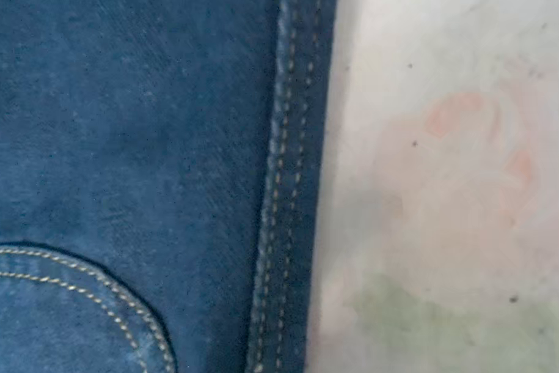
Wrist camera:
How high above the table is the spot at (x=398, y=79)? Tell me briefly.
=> It's 0.0 centimeters up.
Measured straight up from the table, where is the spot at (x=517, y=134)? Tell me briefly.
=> Its height is 0.0 centimeters.
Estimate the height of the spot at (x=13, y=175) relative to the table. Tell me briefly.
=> Its height is 1.9 centimeters.
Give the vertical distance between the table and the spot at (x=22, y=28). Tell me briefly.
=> It's 2.0 centimeters up.
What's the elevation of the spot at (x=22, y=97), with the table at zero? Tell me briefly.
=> Its height is 2.0 centimeters.
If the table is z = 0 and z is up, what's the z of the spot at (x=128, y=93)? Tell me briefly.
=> Its height is 1.7 centimeters.
